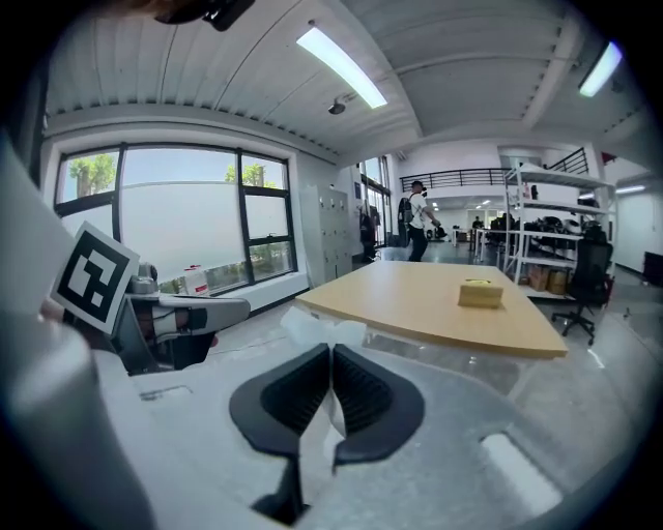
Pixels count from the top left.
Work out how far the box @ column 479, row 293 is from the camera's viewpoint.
1.4 ft
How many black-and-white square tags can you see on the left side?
One
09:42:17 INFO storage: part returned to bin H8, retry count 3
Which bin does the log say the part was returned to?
The log says the part was returned to bin H8.
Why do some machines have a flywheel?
A flywheel stores rotational energy, which helps keep the machine's speed steady.
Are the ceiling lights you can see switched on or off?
Switched on
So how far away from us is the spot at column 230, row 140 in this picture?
5.2 ft
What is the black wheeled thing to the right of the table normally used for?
Sitting on
